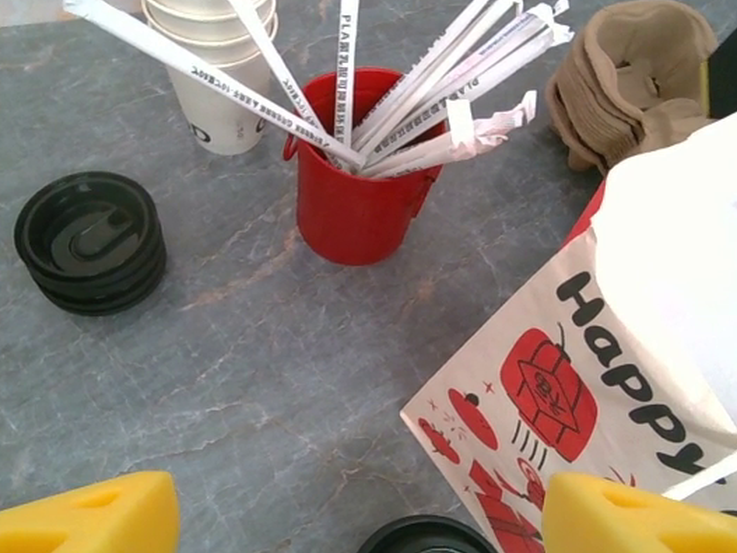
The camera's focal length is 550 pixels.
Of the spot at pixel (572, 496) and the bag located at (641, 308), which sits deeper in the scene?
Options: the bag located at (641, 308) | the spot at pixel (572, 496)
the bag located at (641, 308)
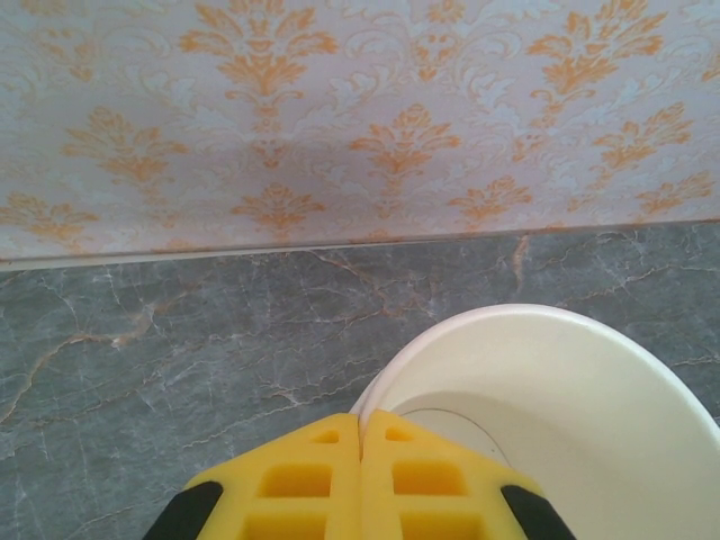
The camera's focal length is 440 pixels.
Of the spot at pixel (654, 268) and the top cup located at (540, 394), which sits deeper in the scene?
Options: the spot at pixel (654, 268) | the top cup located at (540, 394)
the spot at pixel (654, 268)
